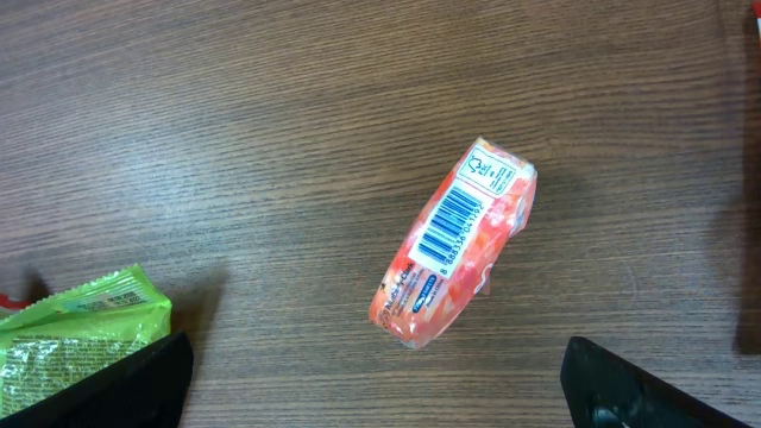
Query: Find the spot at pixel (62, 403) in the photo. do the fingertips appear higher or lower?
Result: Higher
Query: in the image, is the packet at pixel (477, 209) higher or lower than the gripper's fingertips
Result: Higher
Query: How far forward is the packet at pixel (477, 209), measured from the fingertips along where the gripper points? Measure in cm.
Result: 4.4 centimeters
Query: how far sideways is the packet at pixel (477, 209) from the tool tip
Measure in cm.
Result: Right 3.3 centimeters
